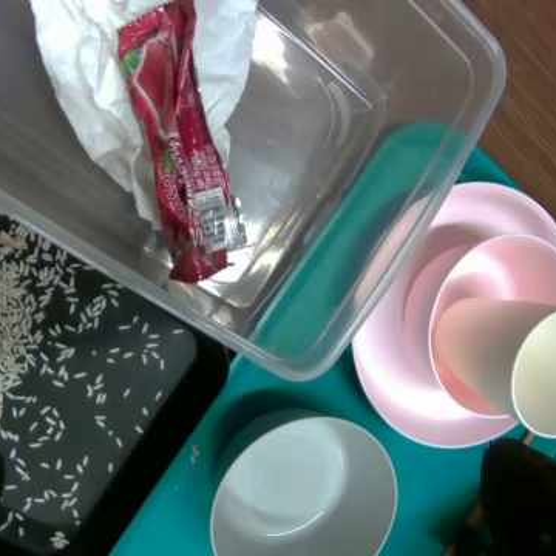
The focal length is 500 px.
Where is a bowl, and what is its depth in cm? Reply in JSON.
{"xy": [306, 494], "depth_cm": 34.5}
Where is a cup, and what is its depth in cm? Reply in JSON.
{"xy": [532, 354], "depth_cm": 27.5}
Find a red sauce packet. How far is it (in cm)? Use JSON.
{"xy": [200, 218], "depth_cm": 27.0}
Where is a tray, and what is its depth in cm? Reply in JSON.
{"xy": [436, 471], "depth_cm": 37.9}
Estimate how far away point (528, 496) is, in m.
0.080
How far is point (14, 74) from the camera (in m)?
0.268
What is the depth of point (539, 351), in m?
0.276
